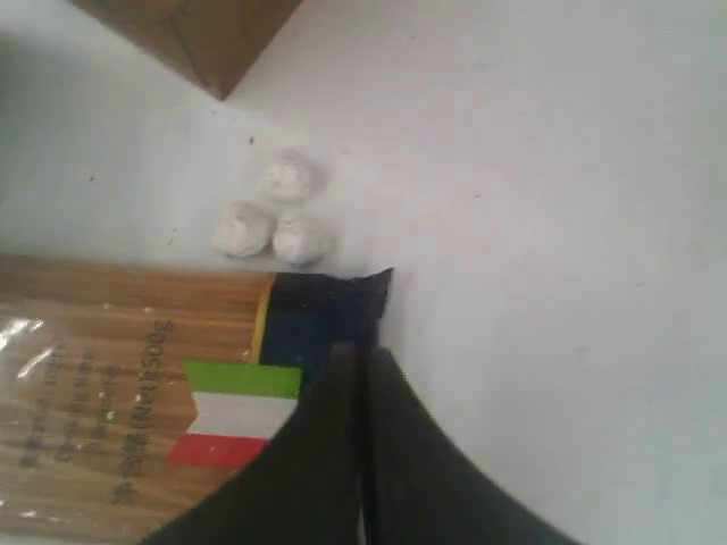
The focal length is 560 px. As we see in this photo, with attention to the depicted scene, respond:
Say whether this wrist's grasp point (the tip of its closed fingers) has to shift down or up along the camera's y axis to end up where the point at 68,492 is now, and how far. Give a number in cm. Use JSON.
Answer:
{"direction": "down", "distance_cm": 3.9}

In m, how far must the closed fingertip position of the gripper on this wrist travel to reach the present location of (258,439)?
0.063

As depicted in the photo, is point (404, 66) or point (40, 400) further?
point (404, 66)

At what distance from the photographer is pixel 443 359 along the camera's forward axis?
19.3 cm

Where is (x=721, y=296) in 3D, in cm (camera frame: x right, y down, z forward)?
(12.4, 1.7, 19.5)

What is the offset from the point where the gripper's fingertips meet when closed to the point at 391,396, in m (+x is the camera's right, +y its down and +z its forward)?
(0.005, -0.006, -0.024)

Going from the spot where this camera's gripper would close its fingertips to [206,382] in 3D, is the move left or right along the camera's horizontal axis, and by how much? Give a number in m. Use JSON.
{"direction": "left", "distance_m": 0.047}

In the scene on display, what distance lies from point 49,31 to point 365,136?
13.8cm

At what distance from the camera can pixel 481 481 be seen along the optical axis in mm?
74

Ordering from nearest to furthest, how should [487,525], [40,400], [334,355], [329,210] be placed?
[487,525]
[334,355]
[40,400]
[329,210]

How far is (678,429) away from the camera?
0.185 m

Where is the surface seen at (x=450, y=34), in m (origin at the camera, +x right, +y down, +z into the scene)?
(0.035, -0.085, 0.223)

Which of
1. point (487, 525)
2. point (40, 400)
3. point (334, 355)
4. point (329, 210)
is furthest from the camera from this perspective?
point (329, 210)

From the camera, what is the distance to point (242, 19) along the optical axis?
20.8 cm

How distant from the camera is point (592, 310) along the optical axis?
19.5 cm

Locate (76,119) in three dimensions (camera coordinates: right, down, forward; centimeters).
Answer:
(-11.2, -5.0, 22.1)

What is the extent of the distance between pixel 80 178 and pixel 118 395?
0.296ft

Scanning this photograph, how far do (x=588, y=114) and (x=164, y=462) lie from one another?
19.0cm

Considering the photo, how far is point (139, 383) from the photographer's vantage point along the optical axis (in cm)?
17.1

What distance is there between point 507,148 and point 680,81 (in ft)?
0.234

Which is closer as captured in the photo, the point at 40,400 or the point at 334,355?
the point at 334,355

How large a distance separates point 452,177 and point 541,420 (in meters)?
0.090

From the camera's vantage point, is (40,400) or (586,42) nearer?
(40,400)

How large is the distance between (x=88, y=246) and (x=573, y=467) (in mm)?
185

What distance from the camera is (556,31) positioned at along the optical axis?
0.727 ft

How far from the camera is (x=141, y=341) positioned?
17.4 centimetres

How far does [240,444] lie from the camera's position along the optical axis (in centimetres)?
16.8
